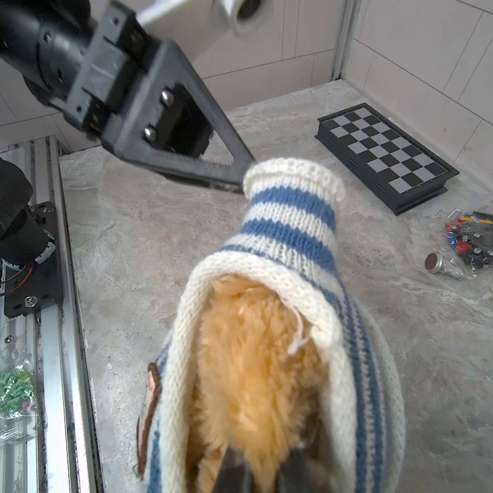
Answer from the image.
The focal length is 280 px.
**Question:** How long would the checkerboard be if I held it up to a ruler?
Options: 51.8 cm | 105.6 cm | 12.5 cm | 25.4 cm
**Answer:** 25.4 cm

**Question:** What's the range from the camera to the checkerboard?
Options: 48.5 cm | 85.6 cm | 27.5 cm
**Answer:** 48.5 cm

